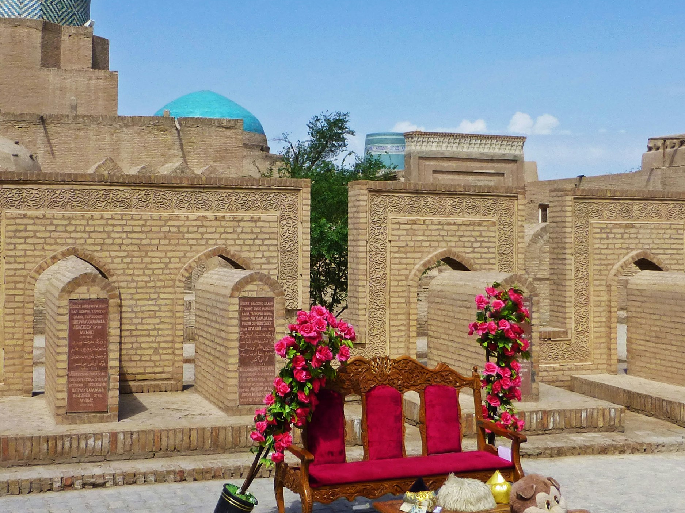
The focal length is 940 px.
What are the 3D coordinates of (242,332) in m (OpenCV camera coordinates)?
(-0.95, 0.71, 8.89)

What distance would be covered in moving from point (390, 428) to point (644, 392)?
4714 mm

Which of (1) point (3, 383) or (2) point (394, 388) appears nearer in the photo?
(2) point (394, 388)

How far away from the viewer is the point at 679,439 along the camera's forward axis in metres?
8.81

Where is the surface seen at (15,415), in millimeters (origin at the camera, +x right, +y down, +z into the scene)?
(-3004, 1454, 8688)

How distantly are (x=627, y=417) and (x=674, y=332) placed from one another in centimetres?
114

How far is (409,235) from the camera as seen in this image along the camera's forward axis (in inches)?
456

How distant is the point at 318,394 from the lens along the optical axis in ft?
20.3

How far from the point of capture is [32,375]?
10.3m

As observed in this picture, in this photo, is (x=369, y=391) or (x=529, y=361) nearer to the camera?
(x=369, y=391)

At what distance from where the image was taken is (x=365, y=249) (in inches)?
447

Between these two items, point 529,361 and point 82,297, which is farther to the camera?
point 529,361

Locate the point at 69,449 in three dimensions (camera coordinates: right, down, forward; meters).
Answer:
(-2.24, 1.58, 7.80)

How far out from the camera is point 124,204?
33.9 feet

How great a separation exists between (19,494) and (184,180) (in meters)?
4.56

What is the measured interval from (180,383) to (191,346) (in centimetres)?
494

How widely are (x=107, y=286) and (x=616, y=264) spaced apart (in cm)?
674

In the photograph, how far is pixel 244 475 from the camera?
296 inches

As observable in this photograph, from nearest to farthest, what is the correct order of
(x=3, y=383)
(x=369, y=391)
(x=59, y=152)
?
(x=369, y=391) → (x=3, y=383) → (x=59, y=152)

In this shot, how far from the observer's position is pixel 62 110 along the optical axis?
31.2m

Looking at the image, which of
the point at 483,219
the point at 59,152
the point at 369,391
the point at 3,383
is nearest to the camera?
the point at 369,391

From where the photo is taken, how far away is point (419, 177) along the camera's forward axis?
26.0 m

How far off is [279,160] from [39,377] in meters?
15.1
